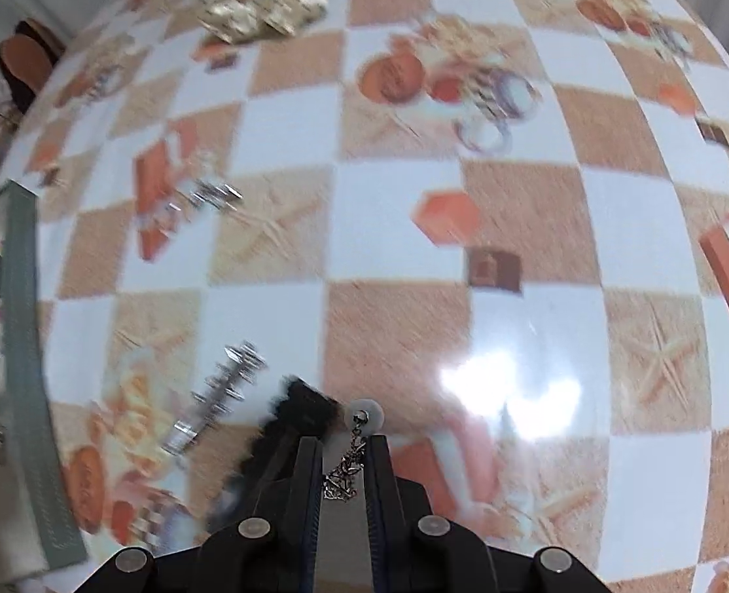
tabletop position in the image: [547, 230]
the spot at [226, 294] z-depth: 0.192 m
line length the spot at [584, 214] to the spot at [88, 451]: 0.295 m
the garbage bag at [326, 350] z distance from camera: Not visible
